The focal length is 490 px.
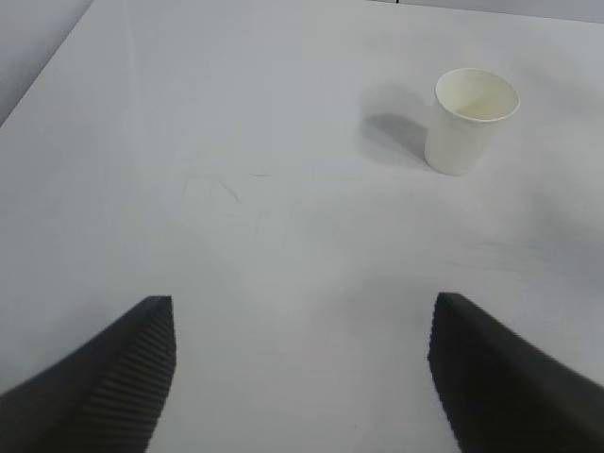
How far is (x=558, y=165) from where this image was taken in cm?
48.7

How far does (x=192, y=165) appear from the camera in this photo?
47.6cm

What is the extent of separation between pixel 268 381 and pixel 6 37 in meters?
0.507

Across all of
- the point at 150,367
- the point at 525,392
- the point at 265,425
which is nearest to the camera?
the point at 525,392

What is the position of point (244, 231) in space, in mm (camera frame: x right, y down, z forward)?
(-56, 16, 433)

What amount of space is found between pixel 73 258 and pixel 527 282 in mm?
381

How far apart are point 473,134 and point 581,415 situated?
0.379 meters

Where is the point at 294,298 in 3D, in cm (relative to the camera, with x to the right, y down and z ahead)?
(-1.0, 6.9, 39.6)

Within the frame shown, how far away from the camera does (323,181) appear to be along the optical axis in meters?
0.469

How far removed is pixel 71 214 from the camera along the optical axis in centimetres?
43.8

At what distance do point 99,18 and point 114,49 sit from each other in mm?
69

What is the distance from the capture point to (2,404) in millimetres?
74

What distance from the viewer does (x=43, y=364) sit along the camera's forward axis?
36.0cm

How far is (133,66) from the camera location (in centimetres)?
56.0

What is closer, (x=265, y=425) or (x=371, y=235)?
(x=265, y=425)

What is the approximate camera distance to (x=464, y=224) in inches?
17.47

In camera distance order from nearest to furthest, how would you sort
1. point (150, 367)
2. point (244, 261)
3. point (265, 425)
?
point (150, 367) → point (265, 425) → point (244, 261)

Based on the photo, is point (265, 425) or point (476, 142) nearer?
point (265, 425)

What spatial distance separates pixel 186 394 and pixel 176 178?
0.203 metres

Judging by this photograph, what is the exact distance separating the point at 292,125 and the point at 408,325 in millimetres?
240

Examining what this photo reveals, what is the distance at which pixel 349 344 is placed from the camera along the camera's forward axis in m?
0.374

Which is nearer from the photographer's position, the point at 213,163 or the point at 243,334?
the point at 243,334

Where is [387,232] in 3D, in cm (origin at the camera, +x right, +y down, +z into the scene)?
(7.1, 1.7, 43.6)
